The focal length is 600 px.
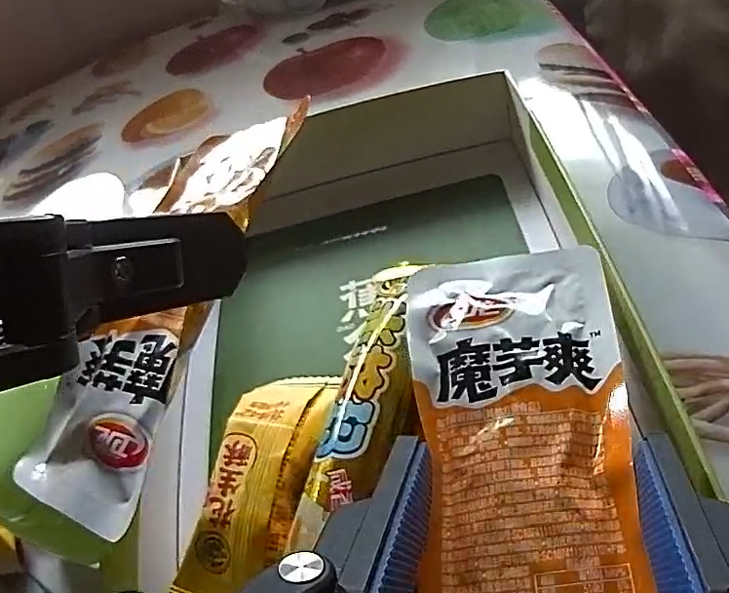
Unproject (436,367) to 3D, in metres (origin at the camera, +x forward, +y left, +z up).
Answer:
(0.144, -0.017, -0.017)

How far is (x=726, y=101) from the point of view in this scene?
43.7 cm

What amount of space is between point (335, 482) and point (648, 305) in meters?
0.113

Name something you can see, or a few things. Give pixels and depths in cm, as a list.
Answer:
- open box (531, 131): 20.8 cm

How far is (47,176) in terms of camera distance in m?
0.395

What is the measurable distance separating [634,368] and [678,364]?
34 millimetres

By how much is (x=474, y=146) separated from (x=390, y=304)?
10.7 cm

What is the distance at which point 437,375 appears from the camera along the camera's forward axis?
142 millimetres

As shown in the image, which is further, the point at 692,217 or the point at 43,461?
the point at 692,217

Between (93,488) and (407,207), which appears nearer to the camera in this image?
(93,488)

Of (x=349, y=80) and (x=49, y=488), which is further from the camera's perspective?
(x=349, y=80)

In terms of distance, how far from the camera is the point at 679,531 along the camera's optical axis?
0.254ft

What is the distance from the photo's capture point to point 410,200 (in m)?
0.244

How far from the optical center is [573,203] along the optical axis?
0.559 ft

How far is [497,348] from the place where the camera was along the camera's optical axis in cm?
14.1

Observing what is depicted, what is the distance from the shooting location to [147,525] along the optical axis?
0.171 meters

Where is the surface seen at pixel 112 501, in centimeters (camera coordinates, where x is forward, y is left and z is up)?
(11.4, 5.5, -4.1)

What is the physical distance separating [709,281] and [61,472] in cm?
19.9
